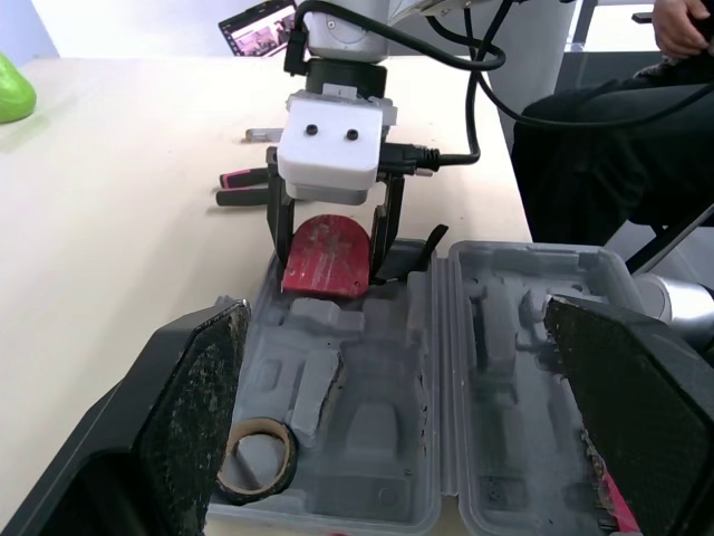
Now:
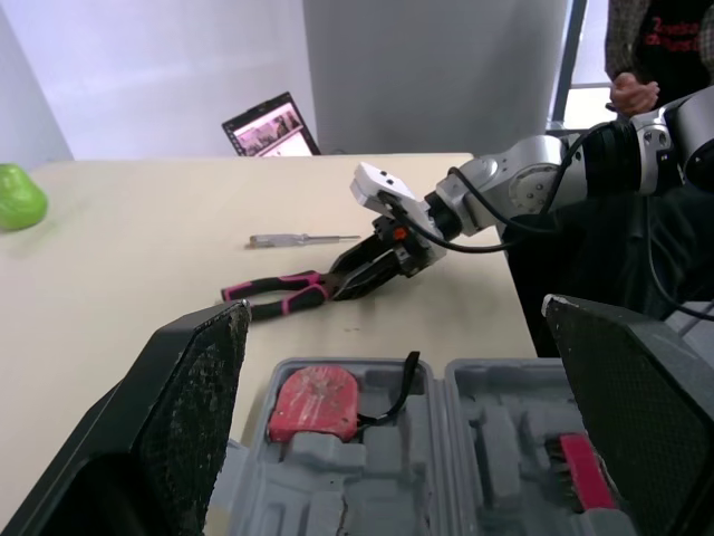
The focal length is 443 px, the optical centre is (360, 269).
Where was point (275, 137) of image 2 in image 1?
[276, 43]
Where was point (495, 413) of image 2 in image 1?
[497, 291]
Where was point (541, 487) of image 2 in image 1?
[537, 355]
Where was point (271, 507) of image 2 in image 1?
[269, 362]
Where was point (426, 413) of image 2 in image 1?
[427, 287]
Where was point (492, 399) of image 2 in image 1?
[495, 279]
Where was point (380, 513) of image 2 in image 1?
[376, 372]
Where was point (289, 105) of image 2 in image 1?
[291, 8]
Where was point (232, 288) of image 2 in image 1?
[230, 175]
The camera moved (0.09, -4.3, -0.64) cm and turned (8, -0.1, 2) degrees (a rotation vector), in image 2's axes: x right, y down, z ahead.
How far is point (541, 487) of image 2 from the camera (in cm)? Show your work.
Same point in image 1: (537, 355)
Lens distortion: small
With the camera's turn undone = (537, 355) rotated by (-8, 0.1, -2) degrees = (549, 415)
Parallax in y = 415 − 487 = -72 px
Pixels from centre = 415 − 269 = 146 px
Depth = (focal length × move down − pixels from centre × move ahead) / parallax = (443 × (-4.3) − 146 × (-0.64)) / (-72) = (-1904.9 − (-93.44)) / (-72) = -1811.46 / (-72) = 25.2 cm
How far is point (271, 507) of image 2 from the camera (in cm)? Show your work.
Same point in image 1: (269, 362)
Lens distortion: small
With the camera's turn undone = (269, 362) rotated by (-8, 0.1, -2) degrees = (271, 432)
Parallax in y = 432 − 507 = -75 px
Pixels from centre = 432 − 269 = 163 px
Depth = (focal length × move down − pixels from centre × move ahead) / parallax = (443 × (-4.3) − 163 × (-0.64)) / (-75) = (-1904.9 − (-104.32)) / (-75) = -1800.58 / (-75) = 24.0 cm
